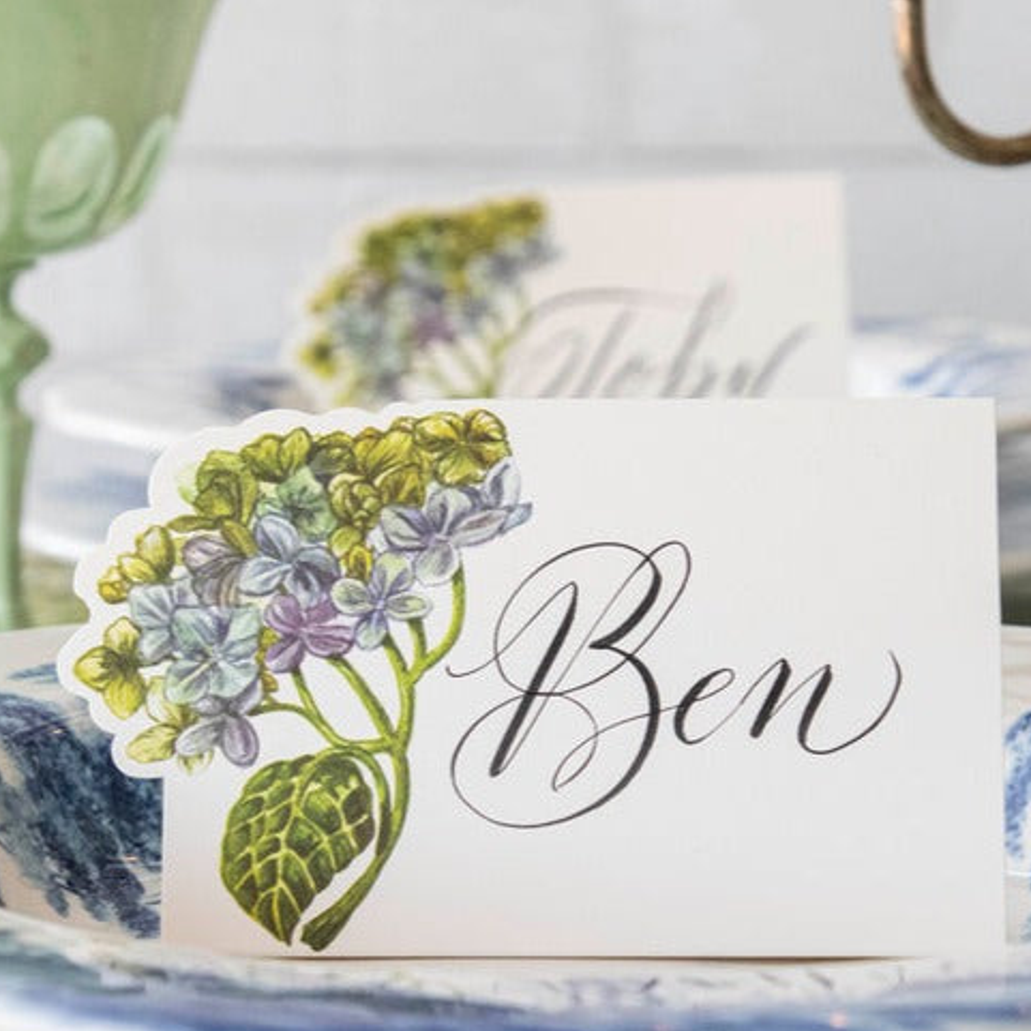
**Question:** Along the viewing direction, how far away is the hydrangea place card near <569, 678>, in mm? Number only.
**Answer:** 445

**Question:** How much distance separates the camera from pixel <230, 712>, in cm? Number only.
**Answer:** 44

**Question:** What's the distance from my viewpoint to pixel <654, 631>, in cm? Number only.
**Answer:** 44

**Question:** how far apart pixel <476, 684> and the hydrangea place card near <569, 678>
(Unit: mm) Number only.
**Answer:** 11

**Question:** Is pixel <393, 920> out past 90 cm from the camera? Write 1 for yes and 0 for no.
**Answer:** 0

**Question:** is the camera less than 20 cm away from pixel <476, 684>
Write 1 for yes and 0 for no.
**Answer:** 0

